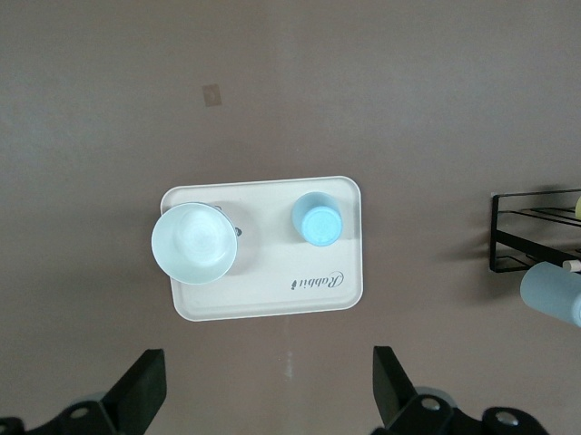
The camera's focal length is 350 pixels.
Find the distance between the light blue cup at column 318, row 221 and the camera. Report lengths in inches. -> The depth of the light blue cup at column 318, row 221 is 17.2 in.
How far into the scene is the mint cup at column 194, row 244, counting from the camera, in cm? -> The distance from the camera to the mint cup at column 194, row 244 is 53.5 cm.
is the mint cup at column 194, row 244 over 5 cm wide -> yep
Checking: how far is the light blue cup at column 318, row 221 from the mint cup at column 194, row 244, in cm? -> The distance of the light blue cup at column 318, row 221 from the mint cup at column 194, row 244 is about 20.9 cm.
